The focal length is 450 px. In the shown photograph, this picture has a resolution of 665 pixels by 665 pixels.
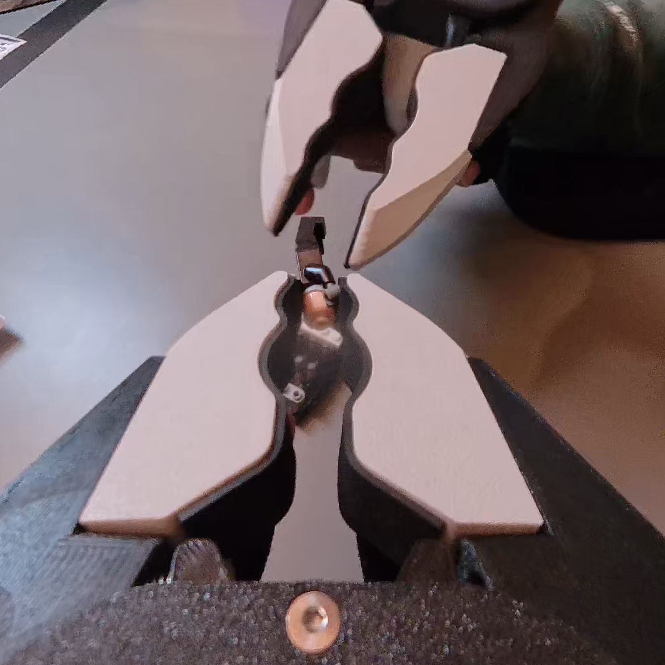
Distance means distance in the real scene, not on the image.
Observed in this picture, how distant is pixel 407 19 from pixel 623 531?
186 millimetres

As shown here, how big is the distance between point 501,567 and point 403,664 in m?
0.020

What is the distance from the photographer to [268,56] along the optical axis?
0.436 metres

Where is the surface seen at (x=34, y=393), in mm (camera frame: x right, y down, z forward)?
(-152, 30, 225)

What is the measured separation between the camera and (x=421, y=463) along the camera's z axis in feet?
0.239

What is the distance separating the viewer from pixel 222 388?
85mm

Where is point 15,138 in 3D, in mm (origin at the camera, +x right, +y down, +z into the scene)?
(-257, -158, 347)

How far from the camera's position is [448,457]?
0.243ft

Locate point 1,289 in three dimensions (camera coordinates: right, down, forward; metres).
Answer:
(-0.199, -0.027, 0.262)

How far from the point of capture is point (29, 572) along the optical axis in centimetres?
5.7

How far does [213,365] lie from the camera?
3.57 inches

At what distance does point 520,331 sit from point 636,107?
15.8cm

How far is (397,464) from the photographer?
0.238 feet

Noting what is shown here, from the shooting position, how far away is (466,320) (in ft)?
0.842

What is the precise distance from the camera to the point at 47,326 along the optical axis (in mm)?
248
